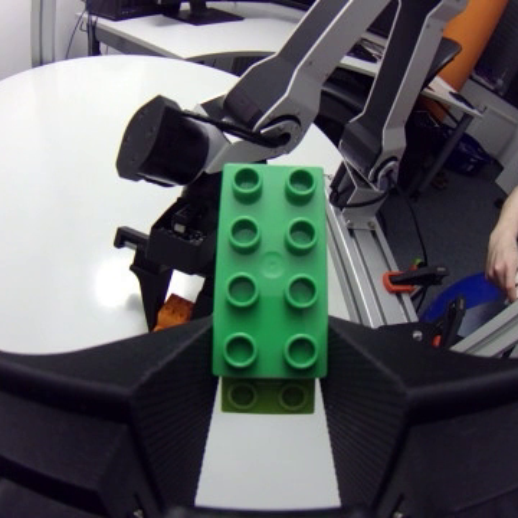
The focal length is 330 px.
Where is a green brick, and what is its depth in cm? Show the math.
Location: (271, 253)
Edge pixels: (270, 166), (270, 377)
Size in the image = 377 − 166 = 211 px
Physical size ≈ 6.4 cm
Distance from the camera = focal length × physical size ÷ size in the image = 330 × 6.4 ÷ 211 = 10.0 cm
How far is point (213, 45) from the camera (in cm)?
95.3
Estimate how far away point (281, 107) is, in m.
0.251
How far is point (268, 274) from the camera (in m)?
0.093
